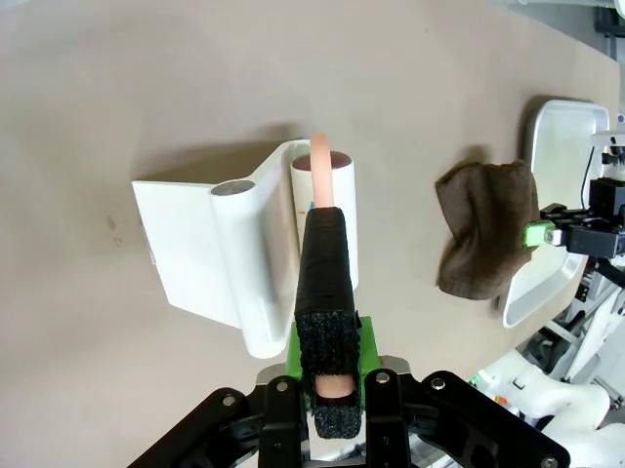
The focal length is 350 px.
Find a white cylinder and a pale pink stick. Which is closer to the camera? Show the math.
White cylinder: at (237, 204), depth ≈ 16.5 cm
Pale pink stick: at (319, 148), depth ≈ 18.7 cm
Compare the depths: 16.5 < 18.7
Closer: white cylinder
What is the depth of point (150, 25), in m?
0.177
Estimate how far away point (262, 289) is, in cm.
19.0
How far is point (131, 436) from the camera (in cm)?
30.2
